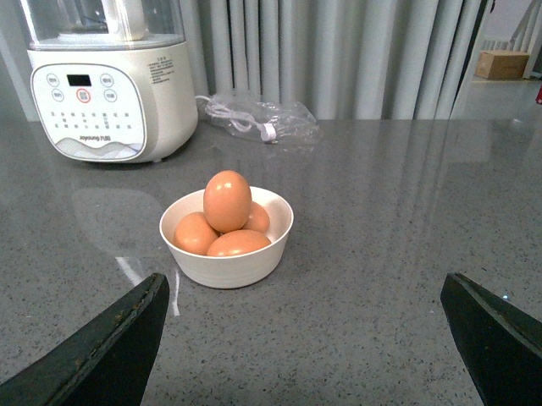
Q1. What's the camera depth reading for the white blender at pixel column 106, row 79? Roughly is fine.
A1. The depth is 42 centimetres.

Q2. How distant is the egg at pixel column 228, row 200 from the bowl at pixel column 223, row 269? Roughly is fine.
A2. 6 centimetres or so.

Q3. Find the depth of the bowl at pixel column 223, row 269. Roughly is fine.
A3. That's 26 centimetres.

Q4. How far from the camera would you say pixel column 74, row 241 is? Roughly is fine.
A4. 35 centimetres or so.

Q5. Looking at this photo, is pixel column 331, row 349 or the egg at pixel column 228, row 200 farther from where the picture was taken?
A5. The more distant is the egg at pixel column 228, row 200.

Q6. Work out which of pixel column 120, row 328 and pixel column 411, row 323 is closer to the camera.
A6. Pixel column 120, row 328 is the nearer one.

Q7. farther from camera: pixel column 396, row 386 or pixel column 74, row 220?
A7. Pixel column 74, row 220 is further.

Q8. Is the separation between pixel column 373, row 238 and the camera under 80 centimetres?
A8. yes

